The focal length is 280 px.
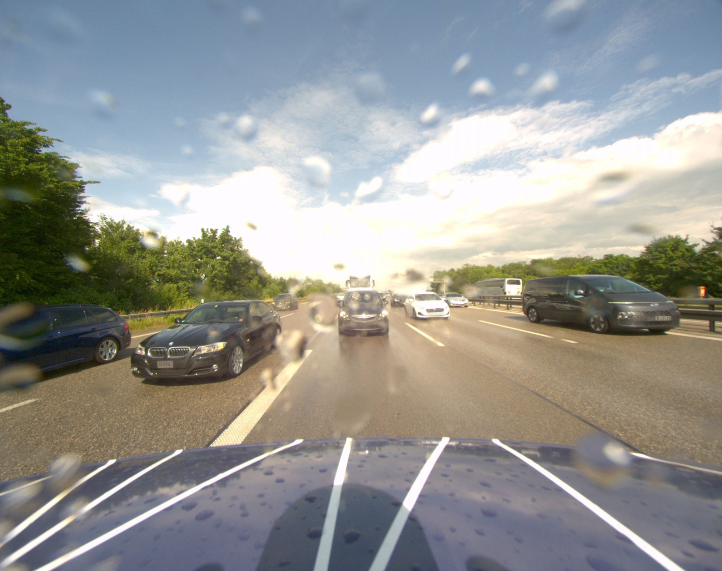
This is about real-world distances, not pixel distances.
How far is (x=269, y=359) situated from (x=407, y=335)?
524 centimetres

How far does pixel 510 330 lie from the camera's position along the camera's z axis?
11391 mm

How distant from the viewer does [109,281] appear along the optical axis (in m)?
16.7

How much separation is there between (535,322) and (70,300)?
71.7 feet

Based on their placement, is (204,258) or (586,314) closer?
(586,314)

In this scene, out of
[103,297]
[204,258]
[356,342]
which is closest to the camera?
[356,342]

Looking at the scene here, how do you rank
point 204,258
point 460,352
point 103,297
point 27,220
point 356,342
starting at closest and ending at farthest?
point 460,352 → point 356,342 → point 27,220 → point 103,297 → point 204,258

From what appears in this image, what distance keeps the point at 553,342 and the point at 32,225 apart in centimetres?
2005

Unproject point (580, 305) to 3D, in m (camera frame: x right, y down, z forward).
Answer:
(7.39, 0.71, 9.90)

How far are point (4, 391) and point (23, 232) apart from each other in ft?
35.0

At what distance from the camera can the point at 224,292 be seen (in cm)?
2978

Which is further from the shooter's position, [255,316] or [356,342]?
[356,342]

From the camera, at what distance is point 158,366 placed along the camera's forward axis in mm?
4539

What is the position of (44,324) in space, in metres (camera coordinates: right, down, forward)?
(-6.46, 0.78, 5.51)

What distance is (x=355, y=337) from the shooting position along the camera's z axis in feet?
33.7

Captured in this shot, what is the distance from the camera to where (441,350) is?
7.82 meters

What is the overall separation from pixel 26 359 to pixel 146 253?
22.9m

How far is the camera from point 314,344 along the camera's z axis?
9.11 metres

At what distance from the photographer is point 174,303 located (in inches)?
830

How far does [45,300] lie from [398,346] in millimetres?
16098

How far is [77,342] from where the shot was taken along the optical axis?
18.8 feet

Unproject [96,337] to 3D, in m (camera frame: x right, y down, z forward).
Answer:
(-6.02, 1.19, 6.17)
